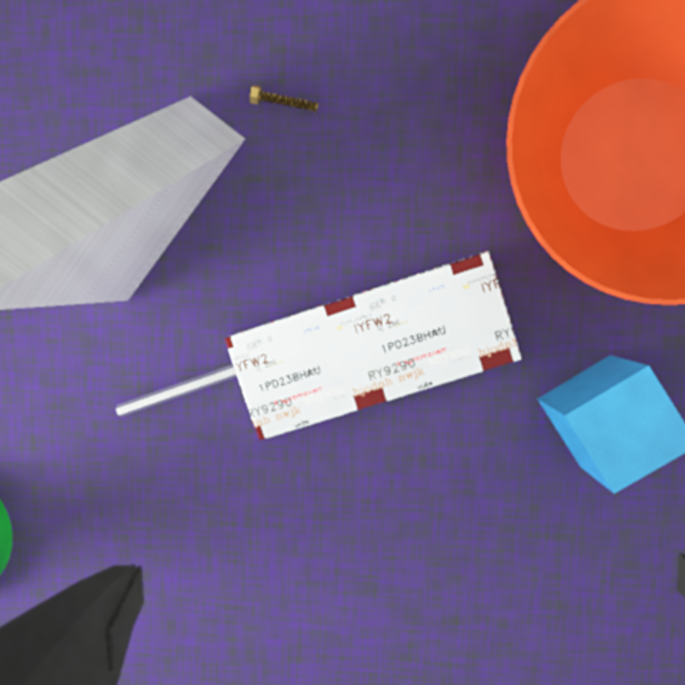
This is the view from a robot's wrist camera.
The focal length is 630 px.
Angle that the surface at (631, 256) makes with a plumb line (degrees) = 41
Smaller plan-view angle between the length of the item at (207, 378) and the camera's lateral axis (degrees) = 19
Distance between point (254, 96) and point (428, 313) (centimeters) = 16.6
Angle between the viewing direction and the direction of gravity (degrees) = 5
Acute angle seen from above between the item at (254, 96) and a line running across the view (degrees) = 13
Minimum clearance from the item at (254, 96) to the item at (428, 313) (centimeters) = 11.2
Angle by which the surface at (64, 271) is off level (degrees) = 90
